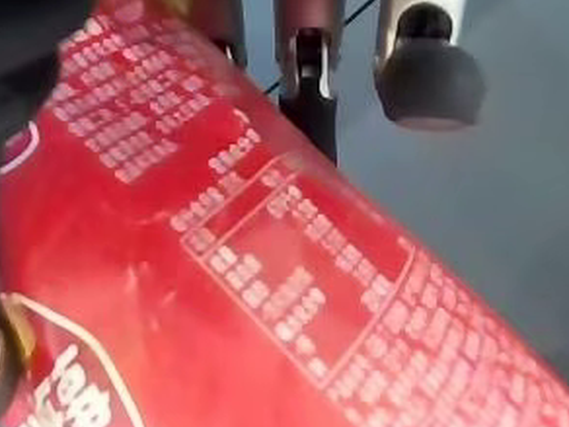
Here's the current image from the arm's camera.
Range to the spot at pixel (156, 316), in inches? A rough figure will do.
3 inches
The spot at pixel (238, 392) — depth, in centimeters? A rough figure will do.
8 centimeters
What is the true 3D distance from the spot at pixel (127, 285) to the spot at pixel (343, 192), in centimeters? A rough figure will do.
4 centimeters
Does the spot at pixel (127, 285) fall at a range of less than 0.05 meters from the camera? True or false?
false
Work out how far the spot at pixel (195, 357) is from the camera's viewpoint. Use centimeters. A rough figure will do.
8 centimeters
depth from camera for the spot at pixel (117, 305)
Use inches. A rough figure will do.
3 inches
